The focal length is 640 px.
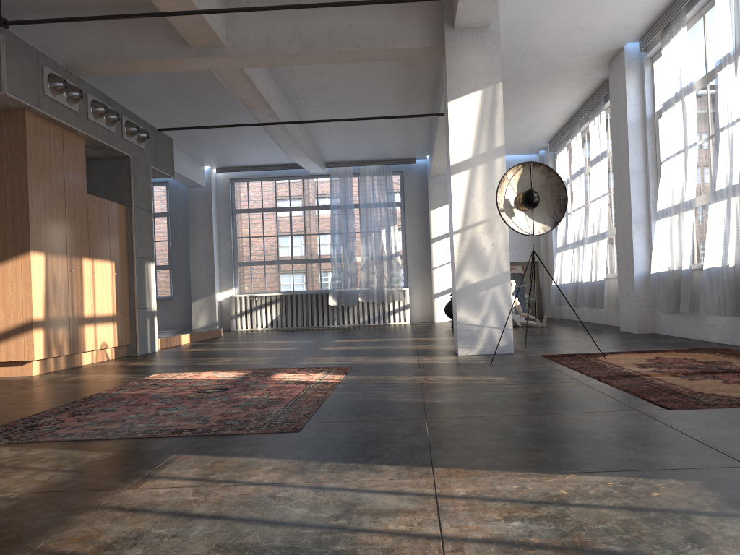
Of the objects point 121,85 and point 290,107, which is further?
point 290,107

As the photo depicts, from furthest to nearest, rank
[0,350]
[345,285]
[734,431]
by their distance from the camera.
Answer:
1. [345,285]
2. [0,350]
3. [734,431]

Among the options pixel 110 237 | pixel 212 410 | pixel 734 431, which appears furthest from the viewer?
pixel 110 237

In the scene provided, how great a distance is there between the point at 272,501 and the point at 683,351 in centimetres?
516

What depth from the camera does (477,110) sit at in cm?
679

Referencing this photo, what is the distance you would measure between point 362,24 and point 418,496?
611 centimetres

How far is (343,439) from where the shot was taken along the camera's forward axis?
295cm

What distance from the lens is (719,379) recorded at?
424cm

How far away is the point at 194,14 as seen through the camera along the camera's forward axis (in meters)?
5.88

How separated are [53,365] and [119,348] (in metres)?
1.57

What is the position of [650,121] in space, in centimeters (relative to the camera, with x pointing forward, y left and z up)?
(874, -345, 233)

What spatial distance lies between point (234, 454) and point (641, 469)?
1625mm

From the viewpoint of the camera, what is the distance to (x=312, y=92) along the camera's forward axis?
10.2m

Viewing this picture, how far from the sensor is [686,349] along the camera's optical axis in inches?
250

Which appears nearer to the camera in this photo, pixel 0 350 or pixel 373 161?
pixel 0 350

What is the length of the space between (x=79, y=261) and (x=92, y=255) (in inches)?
13.4

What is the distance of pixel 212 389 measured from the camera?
4.76 m

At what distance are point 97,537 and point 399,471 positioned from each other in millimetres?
1019

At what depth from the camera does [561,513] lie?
1.84 meters

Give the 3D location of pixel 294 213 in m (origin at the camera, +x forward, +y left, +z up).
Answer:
(15.75, 2.53, 1.92)

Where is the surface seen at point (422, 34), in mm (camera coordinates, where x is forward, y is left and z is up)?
(6973, -271, 2802)

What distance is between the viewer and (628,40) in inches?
340

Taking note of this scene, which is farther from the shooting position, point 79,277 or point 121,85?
point 121,85
